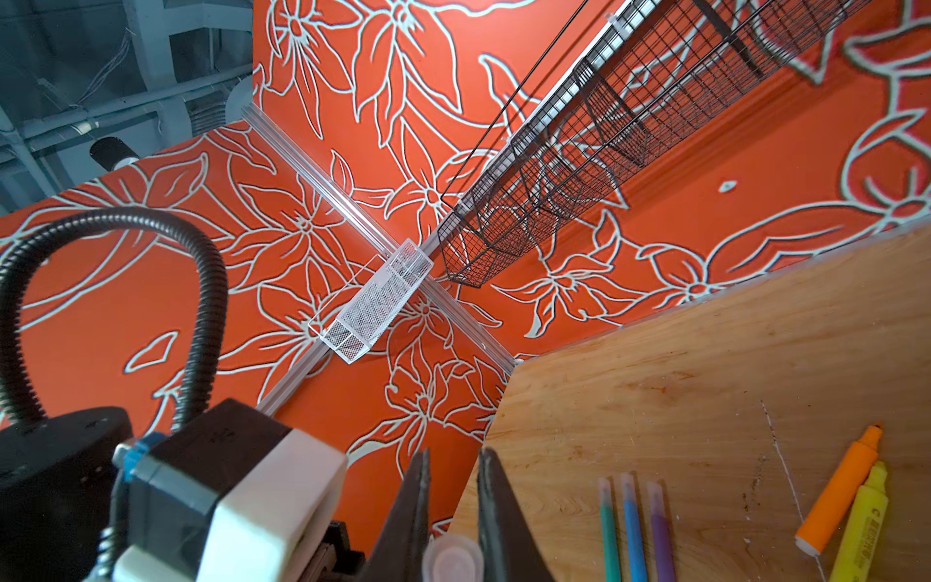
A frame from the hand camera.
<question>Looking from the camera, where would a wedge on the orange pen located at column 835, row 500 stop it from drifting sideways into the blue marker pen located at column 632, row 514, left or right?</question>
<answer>left</answer>
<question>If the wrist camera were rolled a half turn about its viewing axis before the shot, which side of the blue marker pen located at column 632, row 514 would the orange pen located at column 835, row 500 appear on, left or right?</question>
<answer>left</answer>
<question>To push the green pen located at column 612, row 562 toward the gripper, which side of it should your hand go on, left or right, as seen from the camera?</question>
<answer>right</answer>
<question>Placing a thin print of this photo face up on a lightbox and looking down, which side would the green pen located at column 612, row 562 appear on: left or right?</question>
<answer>right</answer>
